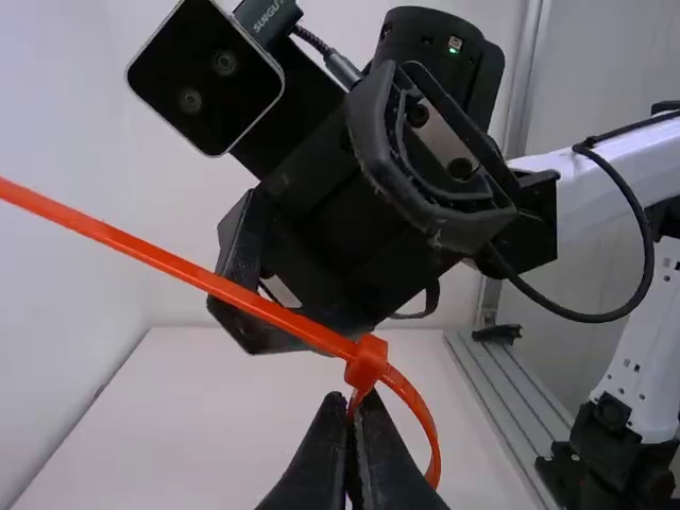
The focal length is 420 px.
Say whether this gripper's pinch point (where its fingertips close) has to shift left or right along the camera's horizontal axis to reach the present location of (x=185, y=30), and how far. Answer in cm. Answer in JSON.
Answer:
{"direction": "left", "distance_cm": 5.6}

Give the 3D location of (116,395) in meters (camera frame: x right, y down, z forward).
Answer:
(-0.409, 0.240, 0.722)

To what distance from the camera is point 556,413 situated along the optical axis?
67.3 centimetres

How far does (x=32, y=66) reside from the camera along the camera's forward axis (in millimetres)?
569

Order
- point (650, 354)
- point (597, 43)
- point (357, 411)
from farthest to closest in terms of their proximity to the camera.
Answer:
1. point (597, 43)
2. point (650, 354)
3. point (357, 411)

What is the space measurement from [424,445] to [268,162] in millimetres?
585

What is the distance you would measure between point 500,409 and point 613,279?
53.6cm

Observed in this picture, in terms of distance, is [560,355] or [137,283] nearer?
[137,283]

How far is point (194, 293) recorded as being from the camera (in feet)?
3.094

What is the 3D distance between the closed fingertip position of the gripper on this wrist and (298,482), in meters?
0.039

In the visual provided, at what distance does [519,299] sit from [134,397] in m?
0.836

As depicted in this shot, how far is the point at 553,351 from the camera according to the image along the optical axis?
105.3 cm

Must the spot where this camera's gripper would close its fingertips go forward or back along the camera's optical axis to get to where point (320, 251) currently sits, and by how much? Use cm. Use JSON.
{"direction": "forward", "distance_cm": 6.8}

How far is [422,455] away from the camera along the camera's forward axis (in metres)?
0.621

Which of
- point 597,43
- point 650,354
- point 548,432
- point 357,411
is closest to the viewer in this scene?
point 357,411

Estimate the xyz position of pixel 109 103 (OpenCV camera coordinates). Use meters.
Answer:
(-0.449, -0.292, 0.772)

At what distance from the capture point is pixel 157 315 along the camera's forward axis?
95.6cm

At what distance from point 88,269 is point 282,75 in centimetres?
71.0

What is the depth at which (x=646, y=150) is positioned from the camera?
285 millimetres

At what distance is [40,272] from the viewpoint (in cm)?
58.8

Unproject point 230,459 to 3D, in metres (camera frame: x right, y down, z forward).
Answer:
(-0.173, 0.291, 0.597)

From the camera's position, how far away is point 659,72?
2.698 ft

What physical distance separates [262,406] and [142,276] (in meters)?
0.436

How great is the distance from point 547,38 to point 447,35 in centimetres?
74.7

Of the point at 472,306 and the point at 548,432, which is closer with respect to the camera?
the point at 548,432

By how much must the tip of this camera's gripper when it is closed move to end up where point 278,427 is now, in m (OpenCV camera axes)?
(-0.114, 0.237, 0.571)
